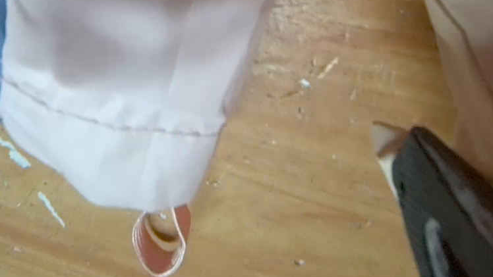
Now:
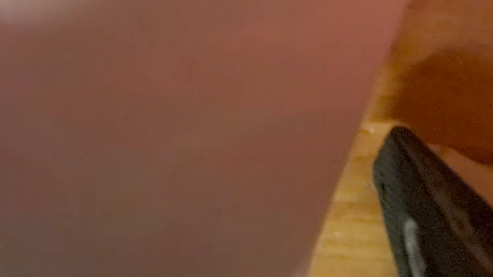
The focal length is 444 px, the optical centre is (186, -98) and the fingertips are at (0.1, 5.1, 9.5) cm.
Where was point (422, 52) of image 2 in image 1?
out of view
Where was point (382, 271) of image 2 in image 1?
[422, 116]
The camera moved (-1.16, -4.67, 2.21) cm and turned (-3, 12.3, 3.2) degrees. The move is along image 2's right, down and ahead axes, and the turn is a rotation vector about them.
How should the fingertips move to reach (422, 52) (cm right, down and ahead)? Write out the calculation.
Match in image 1: out of view, so can't triangulate
Depth ≈ 9.7 cm
Right of the camera ≈ 5.1 cm
Down from the camera ≈ 3.1 cm
Offset = (right, down, depth) − fingertips = (5.1, 3.1, 9.7) − (0.1, 5.1, 9.5) = (5.0, -2.0, 0.2) cm
Would the fingertips close on that exact spot? no
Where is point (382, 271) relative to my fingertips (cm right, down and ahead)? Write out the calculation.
Match in image 1: (422, 116)
Lens distortion: small
With the camera's turn undone = (422, 116) rotated by (3, -12.3, -3.2) degrees = (317, 62)
Disparity in y = 62 − 271 = -209 px
Pixels from centre = 62 − (-98) = 160 px
Depth = (focal length × move down − pixels from centre × move ahead) ÷ disparity = (444 × (-4.67) − 160 × 2.21) ÷ (-209) = (-2073.48 − 353.6) ÷ (-209) = -2427.08 ÷ (-209) = 11.6 cm
Right of the camera ≈ 5.1 cm
Down from the camera ≈ 9.0 cm
Offset = (right, down, depth) − fingertips = (5.1, 9.0, 11.6) − (0.1, 5.1, 9.5) = (5.0, 3.9, 2.1) cm
Would the fingertips close on that exact spot? no
